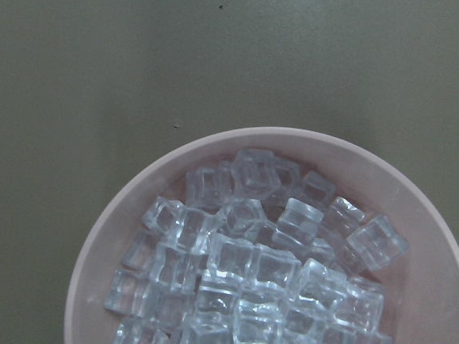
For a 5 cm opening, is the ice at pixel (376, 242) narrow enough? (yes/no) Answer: yes
